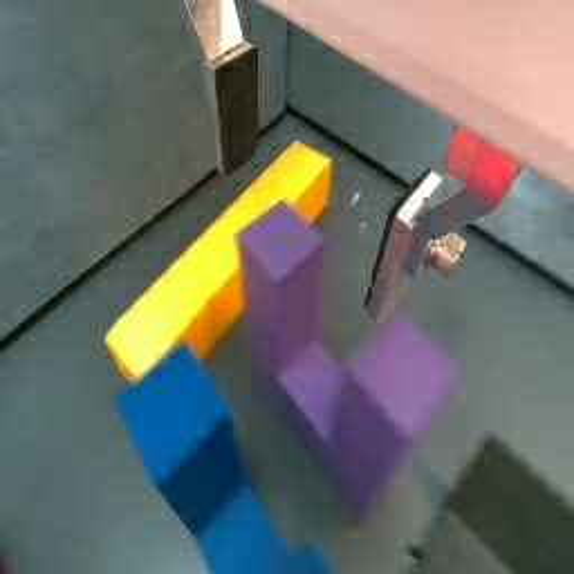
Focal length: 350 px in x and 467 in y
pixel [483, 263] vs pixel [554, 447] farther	pixel [483, 263]
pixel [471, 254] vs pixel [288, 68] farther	pixel [288, 68]
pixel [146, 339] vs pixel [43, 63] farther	pixel [43, 63]
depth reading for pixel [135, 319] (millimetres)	220
